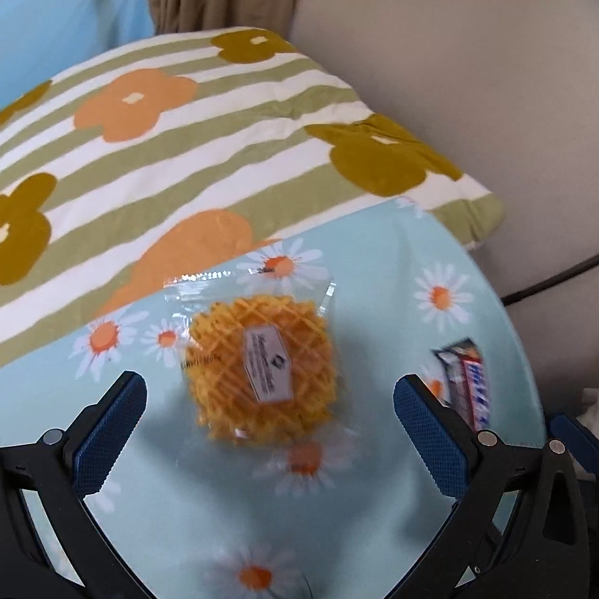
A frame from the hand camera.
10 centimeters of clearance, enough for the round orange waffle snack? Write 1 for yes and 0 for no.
1
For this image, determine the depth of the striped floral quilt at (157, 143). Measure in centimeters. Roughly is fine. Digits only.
46
